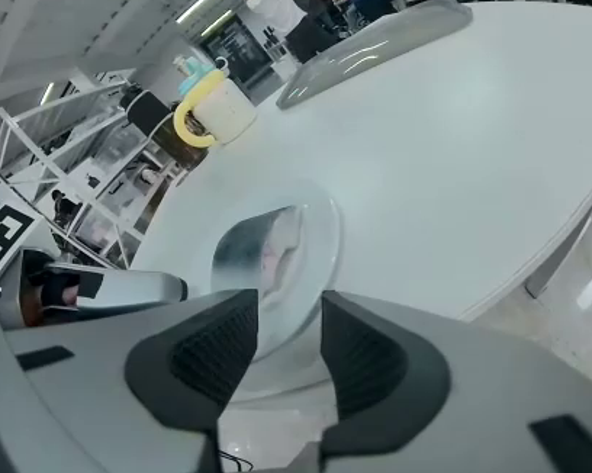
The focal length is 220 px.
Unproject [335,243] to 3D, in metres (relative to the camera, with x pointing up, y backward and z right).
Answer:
(-0.004, -0.131, 0.024)

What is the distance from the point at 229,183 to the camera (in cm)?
30.7

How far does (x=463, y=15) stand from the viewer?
0.162 meters

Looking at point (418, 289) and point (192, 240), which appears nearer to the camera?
point (418, 289)

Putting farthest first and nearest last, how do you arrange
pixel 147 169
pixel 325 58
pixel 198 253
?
pixel 147 169 > pixel 325 58 > pixel 198 253

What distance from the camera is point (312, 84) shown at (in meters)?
0.327

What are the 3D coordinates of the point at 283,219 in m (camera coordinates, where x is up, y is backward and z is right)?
(0.011, -0.143, -0.008)

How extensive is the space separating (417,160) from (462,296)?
92 millimetres

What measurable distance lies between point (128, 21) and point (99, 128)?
8.752ft

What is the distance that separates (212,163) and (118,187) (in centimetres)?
167.6

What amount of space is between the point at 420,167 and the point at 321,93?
0.252 meters

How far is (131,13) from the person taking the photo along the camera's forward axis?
1816 millimetres

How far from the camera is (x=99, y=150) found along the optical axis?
171.3cm

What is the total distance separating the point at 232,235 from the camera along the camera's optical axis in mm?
167

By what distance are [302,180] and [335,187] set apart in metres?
0.041

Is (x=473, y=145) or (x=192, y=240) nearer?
(x=473, y=145)

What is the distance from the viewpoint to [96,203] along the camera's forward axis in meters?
1.255

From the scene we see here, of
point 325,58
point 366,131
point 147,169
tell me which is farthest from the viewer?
point 147,169

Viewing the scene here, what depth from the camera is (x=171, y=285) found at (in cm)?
14.8

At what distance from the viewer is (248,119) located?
1.379 ft

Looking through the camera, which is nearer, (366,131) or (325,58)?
(366,131)

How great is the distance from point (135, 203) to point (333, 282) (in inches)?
81.36

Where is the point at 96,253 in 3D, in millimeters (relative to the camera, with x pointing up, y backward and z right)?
(-257, -1669, -1849)
